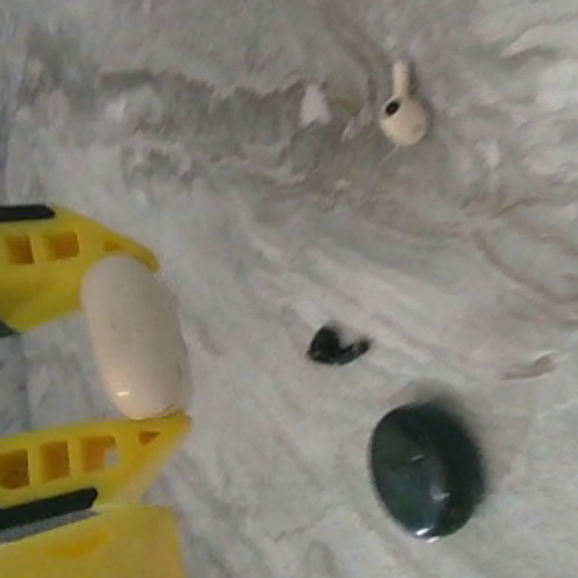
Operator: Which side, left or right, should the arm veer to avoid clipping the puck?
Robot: left
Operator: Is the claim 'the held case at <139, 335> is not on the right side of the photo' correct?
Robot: yes
